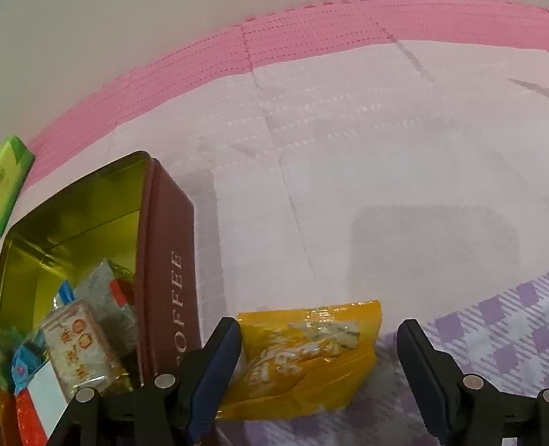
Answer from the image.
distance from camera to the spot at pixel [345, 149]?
The spot at pixel [345, 149] lies at roughly 177 millimetres from the camera.
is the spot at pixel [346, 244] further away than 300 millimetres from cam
no
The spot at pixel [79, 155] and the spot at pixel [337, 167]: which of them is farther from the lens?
In terms of distance to the camera, between the spot at pixel [79, 155] and the spot at pixel [337, 167] the larger belongs to the spot at pixel [79, 155].
